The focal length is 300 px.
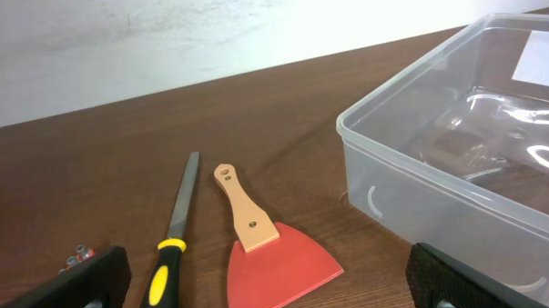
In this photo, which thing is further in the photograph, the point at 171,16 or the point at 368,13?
the point at 368,13

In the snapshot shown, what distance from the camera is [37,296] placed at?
61 mm

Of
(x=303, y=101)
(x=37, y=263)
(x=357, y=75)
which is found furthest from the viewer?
(x=357, y=75)

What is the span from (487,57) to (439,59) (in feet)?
0.47

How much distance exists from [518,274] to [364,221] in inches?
4.70

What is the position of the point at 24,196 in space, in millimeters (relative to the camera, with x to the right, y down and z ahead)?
(-342, 58, 395)

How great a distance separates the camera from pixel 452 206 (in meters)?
0.19

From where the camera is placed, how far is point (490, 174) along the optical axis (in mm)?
304

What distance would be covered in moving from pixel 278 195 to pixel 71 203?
0.27 meters

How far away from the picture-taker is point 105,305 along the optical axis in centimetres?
8.2

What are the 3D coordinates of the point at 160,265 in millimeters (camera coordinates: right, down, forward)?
(-100, 98, 256)

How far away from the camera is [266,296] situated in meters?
0.24

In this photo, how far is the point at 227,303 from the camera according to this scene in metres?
0.24

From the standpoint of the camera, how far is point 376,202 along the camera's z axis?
0.839 ft

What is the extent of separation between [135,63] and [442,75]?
0.51 metres

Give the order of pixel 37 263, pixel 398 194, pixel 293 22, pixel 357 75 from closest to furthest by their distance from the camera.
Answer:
pixel 398 194
pixel 37 263
pixel 357 75
pixel 293 22

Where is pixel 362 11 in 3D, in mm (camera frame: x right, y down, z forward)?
(170, -275, 569)

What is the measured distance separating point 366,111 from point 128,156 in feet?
1.13

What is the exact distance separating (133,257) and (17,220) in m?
0.19

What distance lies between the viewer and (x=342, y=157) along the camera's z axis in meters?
0.36

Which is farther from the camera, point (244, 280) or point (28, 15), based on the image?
point (28, 15)

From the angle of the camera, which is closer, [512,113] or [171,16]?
[512,113]

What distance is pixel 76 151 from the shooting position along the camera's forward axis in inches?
18.35
